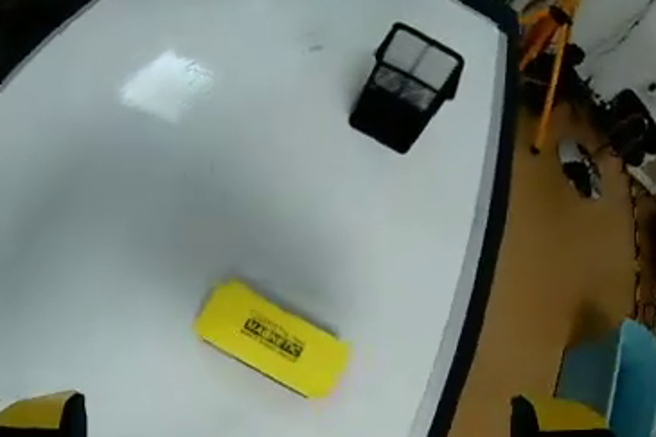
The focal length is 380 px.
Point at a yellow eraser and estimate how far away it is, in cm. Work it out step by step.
Location: (239, 322)
Edges: (207, 303), (339, 378)
Span in pixels = sqrt((339 - 207)^2 + (378 - 303)^2) = 152 px
Real span: about 11.1 cm
Depth = focal length * real span / span in pixels = 380 * 11.1 / 152 = 27.8 cm
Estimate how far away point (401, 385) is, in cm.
29.5
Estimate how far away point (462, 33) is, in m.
0.507
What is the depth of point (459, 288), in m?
0.337
